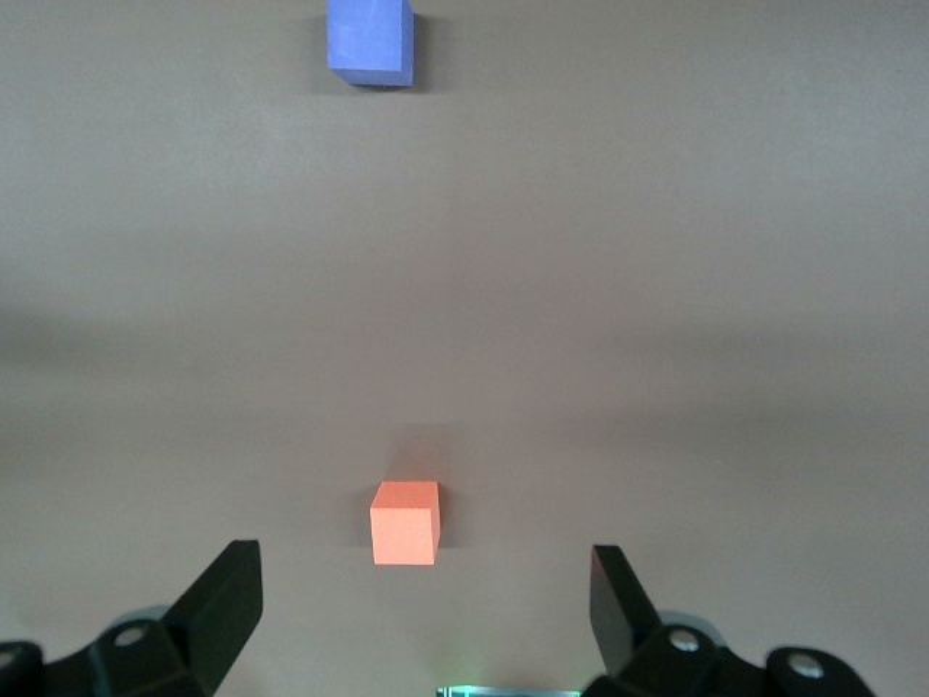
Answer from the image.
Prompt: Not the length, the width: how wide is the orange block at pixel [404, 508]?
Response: approximately 67 mm

